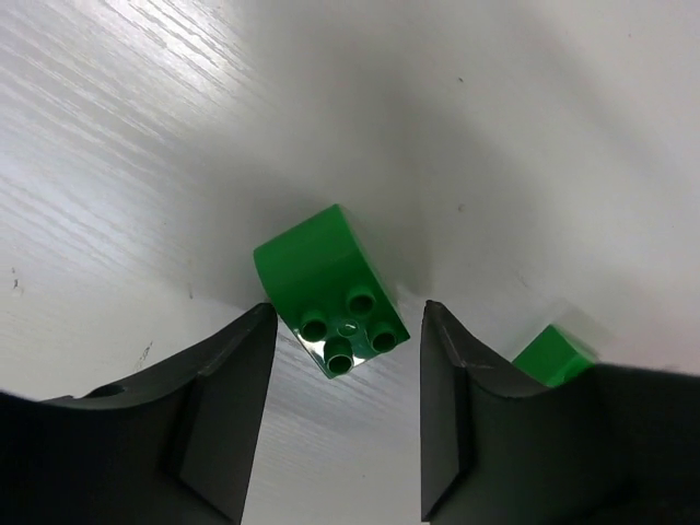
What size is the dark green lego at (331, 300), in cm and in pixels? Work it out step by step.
Actual size: about 4.9 cm
Opposite edges: (292, 229), (364, 361)
Size in pixels = sqrt((364 - 292)^2 + (361 - 229)^2) = 150 px
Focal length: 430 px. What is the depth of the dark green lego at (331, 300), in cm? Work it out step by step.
Distance = focal length * actual size / size in pixels = 430 * 4.9 / 150 = 14.0 cm
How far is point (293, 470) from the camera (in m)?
0.191
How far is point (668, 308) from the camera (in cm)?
18.0
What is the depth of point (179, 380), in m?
0.082
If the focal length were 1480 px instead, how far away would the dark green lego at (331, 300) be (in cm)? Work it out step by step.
Distance = focal length * actual size / size in pixels = 1480 * 4.9 / 150 = 48.3 cm
